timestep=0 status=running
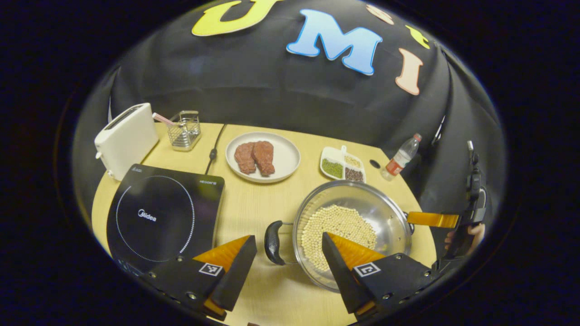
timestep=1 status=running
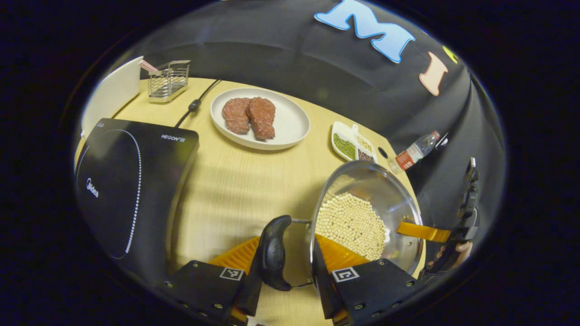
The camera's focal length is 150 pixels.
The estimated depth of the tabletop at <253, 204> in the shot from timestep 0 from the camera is 30.1cm.
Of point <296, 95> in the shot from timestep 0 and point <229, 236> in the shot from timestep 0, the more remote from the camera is point <296, 95> in the shot from timestep 0.
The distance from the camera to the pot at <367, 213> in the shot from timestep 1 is 23.2cm.
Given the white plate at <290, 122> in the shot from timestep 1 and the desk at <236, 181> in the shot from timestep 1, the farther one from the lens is the white plate.
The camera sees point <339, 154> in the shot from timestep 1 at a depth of 31.1cm.
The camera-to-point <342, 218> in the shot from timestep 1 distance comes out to 20.6cm.
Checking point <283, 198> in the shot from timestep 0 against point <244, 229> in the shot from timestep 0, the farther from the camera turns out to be point <283, 198> in the shot from timestep 0.
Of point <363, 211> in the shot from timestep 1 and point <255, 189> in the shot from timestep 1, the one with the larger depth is point <363, 211> in the shot from timestep 1.
